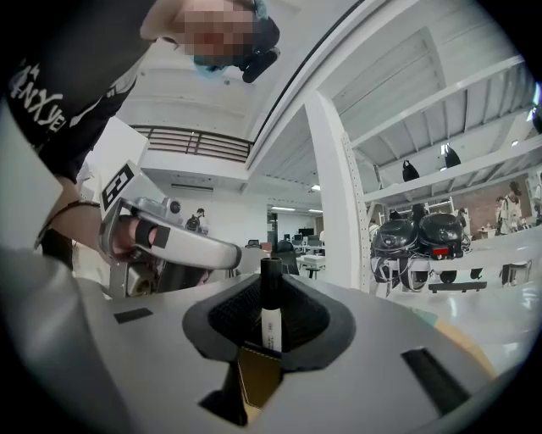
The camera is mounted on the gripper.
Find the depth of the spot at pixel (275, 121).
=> 1.70 m.
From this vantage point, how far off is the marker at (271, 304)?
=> 0.10 m.
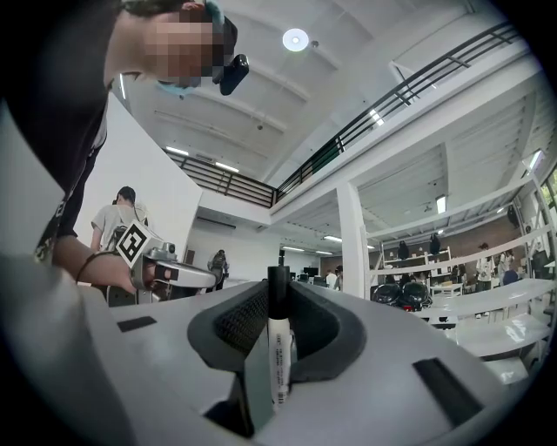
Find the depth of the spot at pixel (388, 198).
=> 2.24 m.
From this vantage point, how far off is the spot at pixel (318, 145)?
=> 3.49 m.
